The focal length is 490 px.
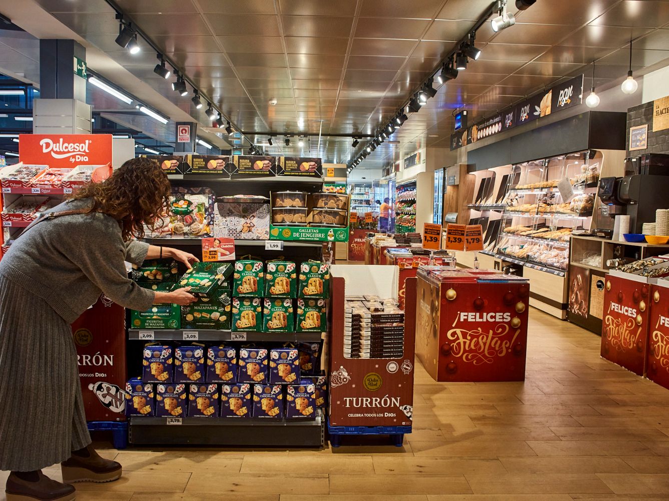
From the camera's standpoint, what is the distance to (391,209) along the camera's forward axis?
21.1m

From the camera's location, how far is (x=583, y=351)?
5430mm

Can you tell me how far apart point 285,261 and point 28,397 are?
58.6 inches

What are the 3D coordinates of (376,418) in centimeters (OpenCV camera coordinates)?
(25, 102, 300)

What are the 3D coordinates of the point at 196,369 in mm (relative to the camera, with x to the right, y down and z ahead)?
(-828, 713, 2940)

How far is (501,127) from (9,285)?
28.3ft

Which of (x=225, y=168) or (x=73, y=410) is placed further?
(x=225, y=168)

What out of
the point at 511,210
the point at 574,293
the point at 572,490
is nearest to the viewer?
the point at 572,490

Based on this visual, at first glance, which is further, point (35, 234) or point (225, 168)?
point (225, 168)

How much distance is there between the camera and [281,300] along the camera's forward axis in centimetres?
295

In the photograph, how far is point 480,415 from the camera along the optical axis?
11.9ft

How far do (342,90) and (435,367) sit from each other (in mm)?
6177

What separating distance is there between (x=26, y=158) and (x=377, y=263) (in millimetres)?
4842

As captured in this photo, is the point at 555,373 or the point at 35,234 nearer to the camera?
the point at 35,234

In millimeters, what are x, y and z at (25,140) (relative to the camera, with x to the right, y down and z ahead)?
(-3208, -1146, 5035)

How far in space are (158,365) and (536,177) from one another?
8.05m

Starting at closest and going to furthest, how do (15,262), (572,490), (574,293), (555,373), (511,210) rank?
(15,262), (572,490), (555,373), (574,293), (511,210)

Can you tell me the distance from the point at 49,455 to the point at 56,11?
206 inches

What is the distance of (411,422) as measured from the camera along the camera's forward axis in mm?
3038

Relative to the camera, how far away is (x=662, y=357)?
14.0 ft

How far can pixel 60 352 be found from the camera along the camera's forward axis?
2.27 meters

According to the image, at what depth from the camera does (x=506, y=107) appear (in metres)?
9.33

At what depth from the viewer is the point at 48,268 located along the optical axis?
2197 millimetres
